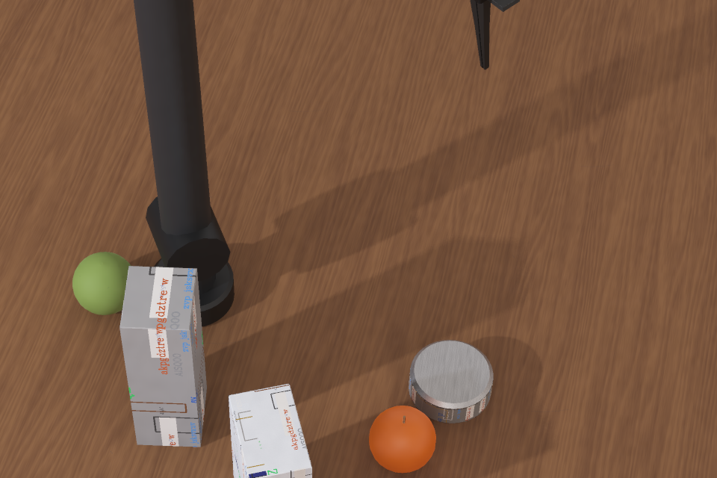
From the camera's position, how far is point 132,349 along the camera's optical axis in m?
1.495

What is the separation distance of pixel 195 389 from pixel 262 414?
0.094m

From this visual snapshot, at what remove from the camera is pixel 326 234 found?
180.3 cm

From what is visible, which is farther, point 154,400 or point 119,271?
point 119,271

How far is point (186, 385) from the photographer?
1.539 metres

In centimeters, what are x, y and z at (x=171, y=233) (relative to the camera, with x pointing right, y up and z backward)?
(-18.7, 0.6, -162.6)

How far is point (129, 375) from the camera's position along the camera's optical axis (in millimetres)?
1529

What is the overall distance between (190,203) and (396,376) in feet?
0.942

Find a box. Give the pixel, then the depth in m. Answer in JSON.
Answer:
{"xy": [164, 355], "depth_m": 1.501}

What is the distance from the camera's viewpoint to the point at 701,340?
1.724 meters

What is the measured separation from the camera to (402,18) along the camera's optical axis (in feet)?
6.651

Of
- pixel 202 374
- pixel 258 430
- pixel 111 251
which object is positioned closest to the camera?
pixel 258 430

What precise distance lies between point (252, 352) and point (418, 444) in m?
0.226

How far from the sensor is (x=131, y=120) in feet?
6.249

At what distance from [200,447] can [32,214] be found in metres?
0.364

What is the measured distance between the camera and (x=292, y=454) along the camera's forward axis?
1.455 meters

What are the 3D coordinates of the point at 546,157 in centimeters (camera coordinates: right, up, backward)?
(21.8, 9.5, -188.5)

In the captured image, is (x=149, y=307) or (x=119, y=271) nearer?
(x=149, y=307)

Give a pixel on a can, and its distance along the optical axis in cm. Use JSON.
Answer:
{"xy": [450, 381], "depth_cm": 164.1}
